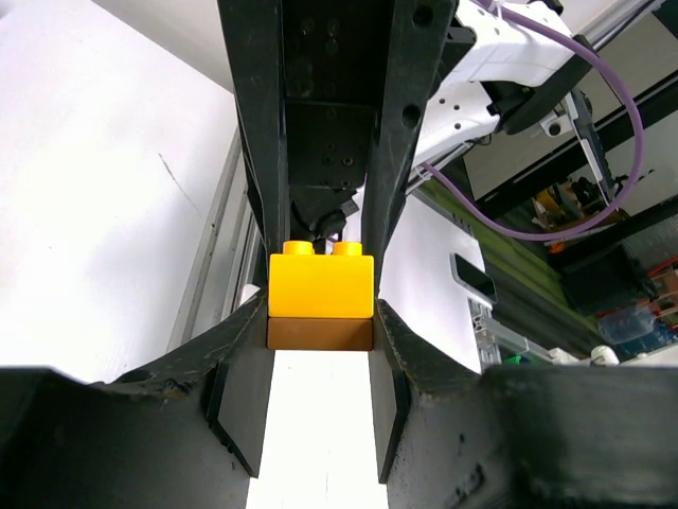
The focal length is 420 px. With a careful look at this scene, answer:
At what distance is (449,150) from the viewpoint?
516 millimetres

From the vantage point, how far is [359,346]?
13.0cm

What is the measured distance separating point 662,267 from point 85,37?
471.8 centimetres

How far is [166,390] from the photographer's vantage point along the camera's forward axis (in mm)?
63

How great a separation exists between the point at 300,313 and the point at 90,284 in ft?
1.200

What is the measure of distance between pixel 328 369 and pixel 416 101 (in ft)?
1.478

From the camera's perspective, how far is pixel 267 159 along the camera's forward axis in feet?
0.525

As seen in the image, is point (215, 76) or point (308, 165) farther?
point (215, 76)

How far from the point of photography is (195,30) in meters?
0.662

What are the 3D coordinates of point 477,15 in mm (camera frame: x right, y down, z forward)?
(109, -191, 325)

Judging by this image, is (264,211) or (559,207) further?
(559,207)

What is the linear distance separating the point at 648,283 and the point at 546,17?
13.972 feet

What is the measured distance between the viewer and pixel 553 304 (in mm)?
3656

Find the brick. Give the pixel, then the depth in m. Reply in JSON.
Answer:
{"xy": [319, 285], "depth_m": 0.132}

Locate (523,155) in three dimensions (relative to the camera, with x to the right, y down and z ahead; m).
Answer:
(1.529, -0.851, 3.422)

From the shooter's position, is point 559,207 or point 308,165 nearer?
point 308,165

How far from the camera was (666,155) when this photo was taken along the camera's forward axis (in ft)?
11.359

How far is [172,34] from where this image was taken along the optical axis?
662mm
